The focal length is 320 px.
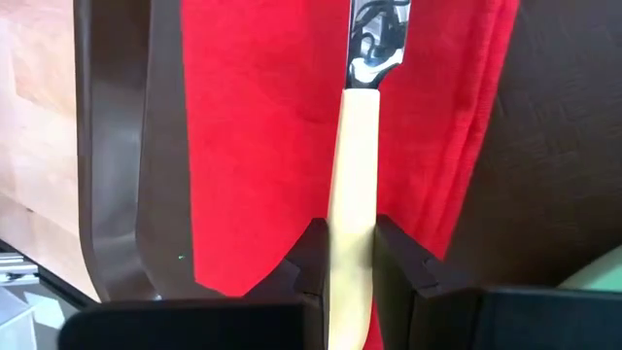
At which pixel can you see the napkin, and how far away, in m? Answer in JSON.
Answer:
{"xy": [253, 126], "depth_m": 0.129}

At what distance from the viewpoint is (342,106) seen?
0.318 feet

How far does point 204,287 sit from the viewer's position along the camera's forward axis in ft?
0.587

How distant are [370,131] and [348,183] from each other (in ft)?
0.056

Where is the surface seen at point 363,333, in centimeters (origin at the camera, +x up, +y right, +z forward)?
(-5.1, 1.5, 10.1)

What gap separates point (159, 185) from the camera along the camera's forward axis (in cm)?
17.1

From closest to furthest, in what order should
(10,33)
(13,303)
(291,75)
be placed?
(291,75)
(10,33)
(13,303)

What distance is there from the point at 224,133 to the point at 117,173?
7.9cm

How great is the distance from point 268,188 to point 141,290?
0.411 feet

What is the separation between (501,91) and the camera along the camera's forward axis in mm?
97

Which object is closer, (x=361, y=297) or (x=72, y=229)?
(x=361, y=297)

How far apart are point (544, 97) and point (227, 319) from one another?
106 millimetres

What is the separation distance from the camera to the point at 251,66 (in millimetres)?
121

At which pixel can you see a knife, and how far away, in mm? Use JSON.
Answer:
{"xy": [355, 146], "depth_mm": 95}

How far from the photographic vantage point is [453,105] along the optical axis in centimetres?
9.6

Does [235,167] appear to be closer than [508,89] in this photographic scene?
No

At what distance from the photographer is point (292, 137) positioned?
123mm

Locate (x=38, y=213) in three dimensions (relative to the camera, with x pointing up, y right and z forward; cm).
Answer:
(-2.8, -20.5, 22.9)

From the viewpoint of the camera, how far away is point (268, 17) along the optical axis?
112 millimetres
